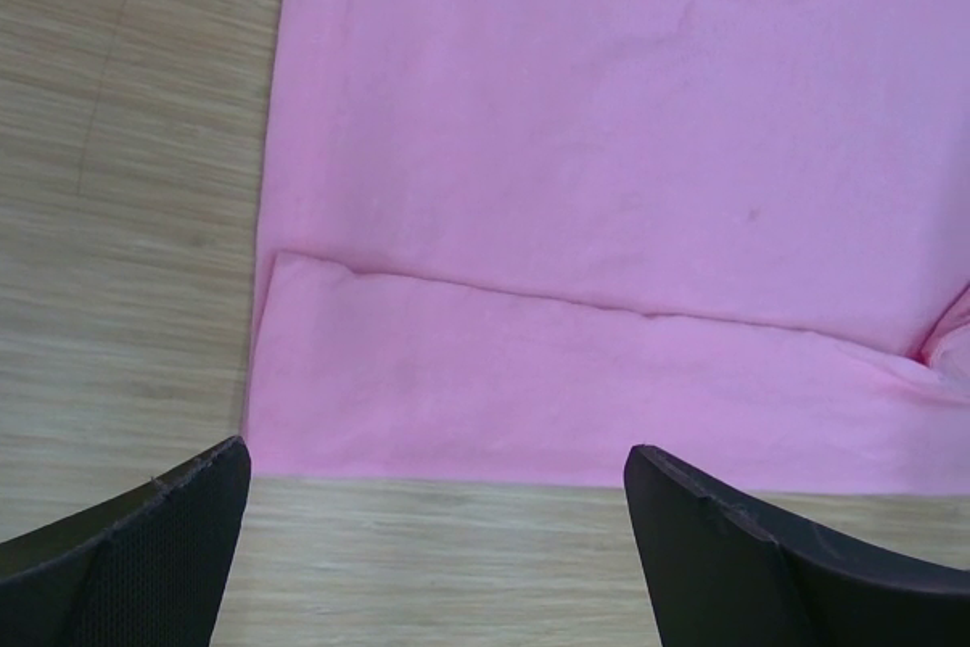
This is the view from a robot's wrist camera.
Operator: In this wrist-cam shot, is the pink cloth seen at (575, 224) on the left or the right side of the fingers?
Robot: The answer is right.
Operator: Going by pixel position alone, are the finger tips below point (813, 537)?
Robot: No.
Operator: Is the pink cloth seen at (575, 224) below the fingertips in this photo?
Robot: No.
